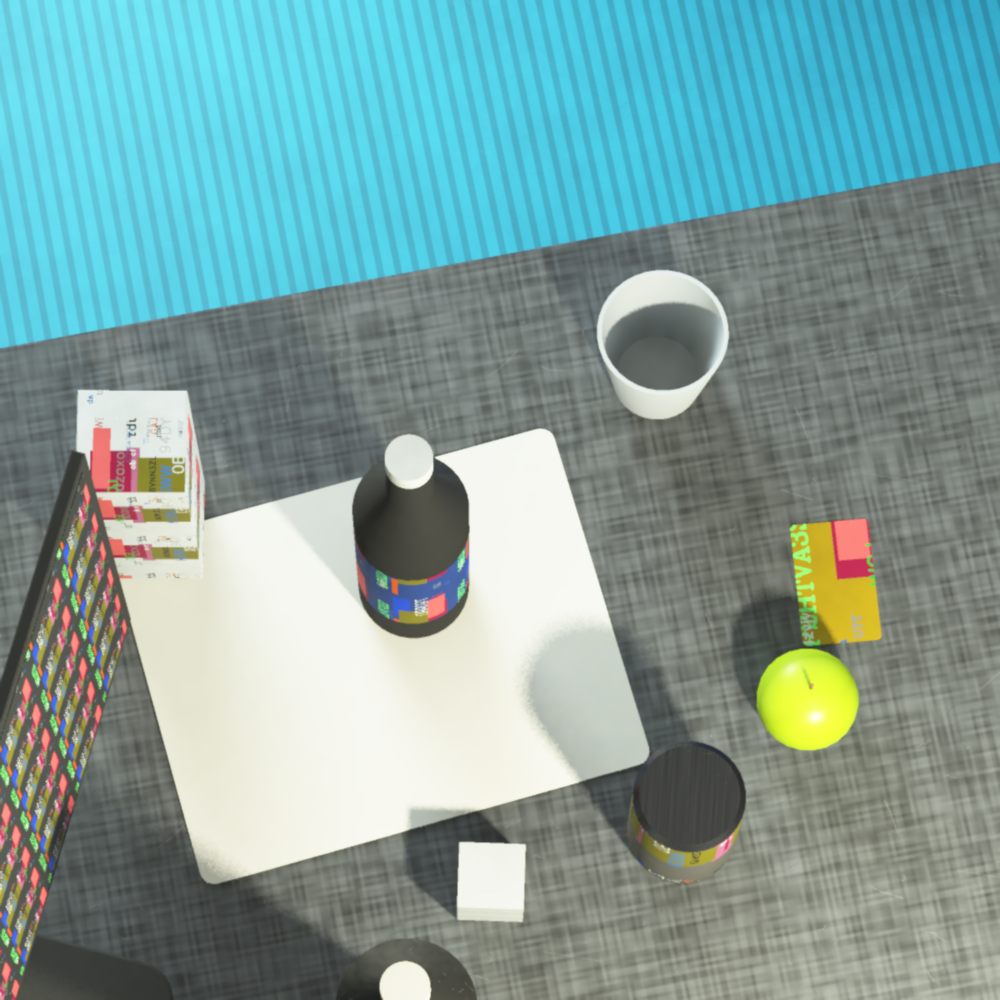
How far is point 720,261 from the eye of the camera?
3155 millimetres

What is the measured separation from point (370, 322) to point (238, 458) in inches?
5.28

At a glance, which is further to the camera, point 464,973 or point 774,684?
point 774,684

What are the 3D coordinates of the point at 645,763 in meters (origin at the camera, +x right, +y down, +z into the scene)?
(0.095, 0.172, 2.944)

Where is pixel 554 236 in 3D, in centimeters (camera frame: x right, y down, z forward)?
(4.6, -22.3, 381.0)

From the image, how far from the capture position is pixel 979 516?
3105mm

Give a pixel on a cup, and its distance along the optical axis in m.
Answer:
[661,341], 3.134 m

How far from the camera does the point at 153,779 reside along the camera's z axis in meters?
3.048

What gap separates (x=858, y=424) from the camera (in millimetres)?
3122

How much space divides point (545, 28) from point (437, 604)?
0.985m

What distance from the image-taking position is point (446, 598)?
9.852ft

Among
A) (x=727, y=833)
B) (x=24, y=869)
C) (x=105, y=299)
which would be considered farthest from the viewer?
(x=105, y=299)

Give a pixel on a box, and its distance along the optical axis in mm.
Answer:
(146, 480), 2886 mm

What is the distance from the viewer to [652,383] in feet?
10.253

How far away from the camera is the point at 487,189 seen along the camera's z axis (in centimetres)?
382.2

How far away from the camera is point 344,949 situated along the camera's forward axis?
301.7 cm

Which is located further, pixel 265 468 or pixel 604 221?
pixel 604 221

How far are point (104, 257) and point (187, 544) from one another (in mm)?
843

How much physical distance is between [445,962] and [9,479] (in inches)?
21.53
